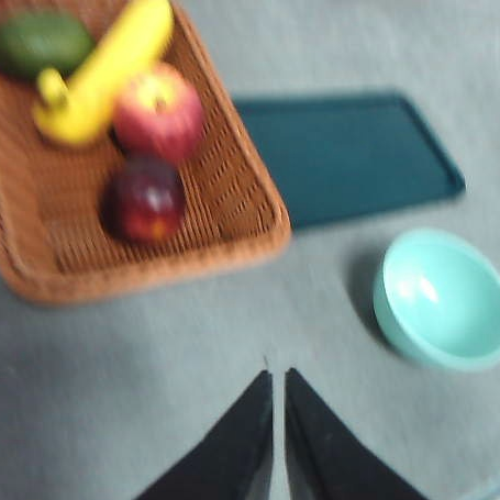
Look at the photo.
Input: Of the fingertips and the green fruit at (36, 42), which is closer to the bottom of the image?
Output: The fingertips
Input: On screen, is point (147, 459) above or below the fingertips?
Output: Below
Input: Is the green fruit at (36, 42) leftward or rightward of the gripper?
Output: Left
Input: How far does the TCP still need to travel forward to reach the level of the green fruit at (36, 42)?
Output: 321 millimetres
